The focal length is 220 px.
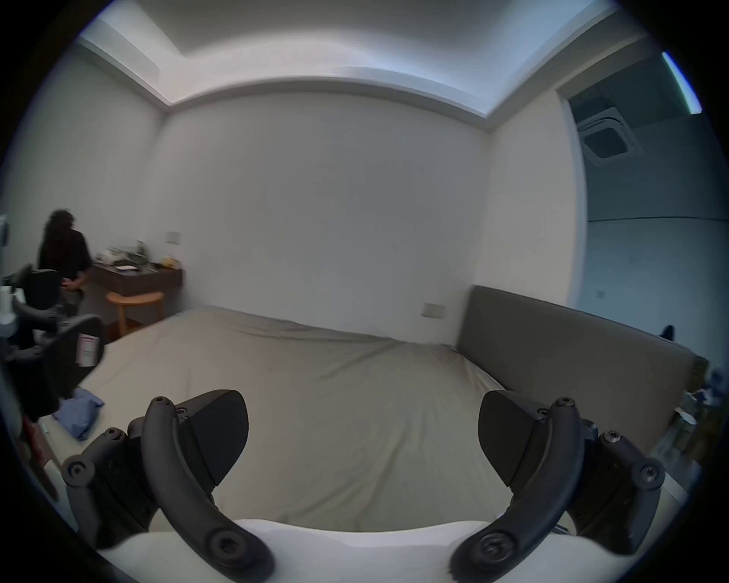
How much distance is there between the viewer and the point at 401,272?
1.466 m

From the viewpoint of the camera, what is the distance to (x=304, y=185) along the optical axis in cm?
133.9

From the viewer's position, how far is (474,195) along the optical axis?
1.412 meters

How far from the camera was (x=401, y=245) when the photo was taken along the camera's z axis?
1.439 m

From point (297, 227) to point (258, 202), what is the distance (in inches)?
14.07

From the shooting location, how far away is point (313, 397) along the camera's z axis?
72.3cm

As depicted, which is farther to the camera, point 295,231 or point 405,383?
point 295,231

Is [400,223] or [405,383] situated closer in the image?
[405,383]

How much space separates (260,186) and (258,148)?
13.08 inches

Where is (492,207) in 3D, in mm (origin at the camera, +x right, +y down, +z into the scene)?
(958, -633, 1360)

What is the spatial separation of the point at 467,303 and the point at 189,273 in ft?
7.245

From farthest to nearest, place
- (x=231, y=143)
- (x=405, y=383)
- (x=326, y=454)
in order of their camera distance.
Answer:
(x=231, y=143) > (x=405, y=383) > (x=326, y=454)

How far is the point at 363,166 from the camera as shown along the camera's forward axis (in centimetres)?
134.5

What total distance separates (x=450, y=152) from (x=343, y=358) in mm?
1647

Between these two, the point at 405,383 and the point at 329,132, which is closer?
the point at 405,383

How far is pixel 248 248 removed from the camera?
54.12 inches

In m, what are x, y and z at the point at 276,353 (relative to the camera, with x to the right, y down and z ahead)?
(-0.435, 0.306, 0.979)

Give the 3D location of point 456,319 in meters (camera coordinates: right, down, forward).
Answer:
(0.701, 0.212, 1.543)

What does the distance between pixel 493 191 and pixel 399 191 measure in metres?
0.751

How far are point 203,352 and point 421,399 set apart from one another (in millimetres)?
1000

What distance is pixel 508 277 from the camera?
1.142 m

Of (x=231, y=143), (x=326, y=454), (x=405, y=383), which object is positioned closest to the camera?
(x=326, y=454)

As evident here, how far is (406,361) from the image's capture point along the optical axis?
3.907ft
